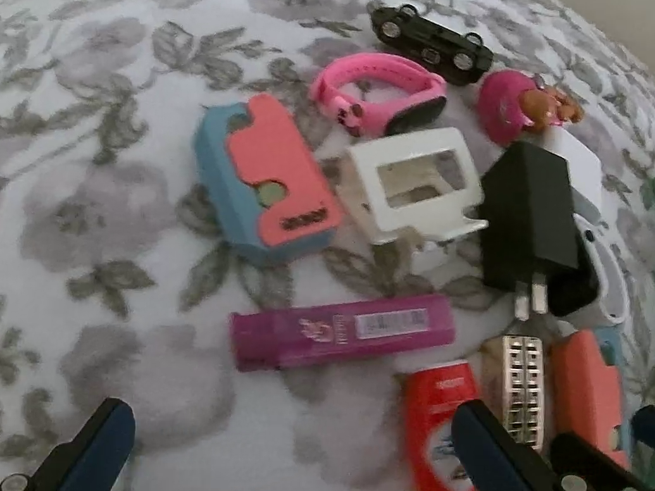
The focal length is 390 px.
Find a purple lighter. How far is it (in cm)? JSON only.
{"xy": [343, 331], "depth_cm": 13.1}
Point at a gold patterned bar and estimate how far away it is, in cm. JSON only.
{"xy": [520, 384], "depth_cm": 12.5}
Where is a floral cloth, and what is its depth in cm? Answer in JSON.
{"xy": [39, 213], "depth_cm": 14.8}
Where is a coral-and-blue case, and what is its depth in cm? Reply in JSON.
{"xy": [267, 188], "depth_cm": 13.8}
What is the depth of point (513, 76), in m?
0.154
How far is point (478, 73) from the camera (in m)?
0.174
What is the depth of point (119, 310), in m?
0.138
